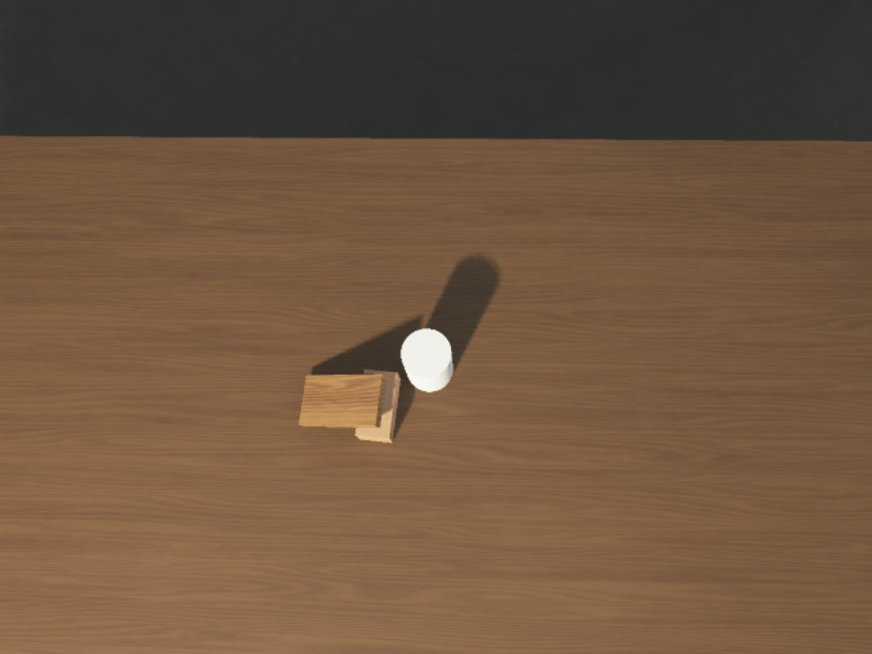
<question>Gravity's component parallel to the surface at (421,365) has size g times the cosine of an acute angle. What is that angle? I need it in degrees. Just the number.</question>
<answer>90</answer>
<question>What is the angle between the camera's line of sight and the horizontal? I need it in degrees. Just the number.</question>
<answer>74</answer>
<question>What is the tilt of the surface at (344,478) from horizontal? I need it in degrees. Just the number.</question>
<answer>0</answer>
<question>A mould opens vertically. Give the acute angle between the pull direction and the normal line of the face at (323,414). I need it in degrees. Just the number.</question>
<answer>29</answer>
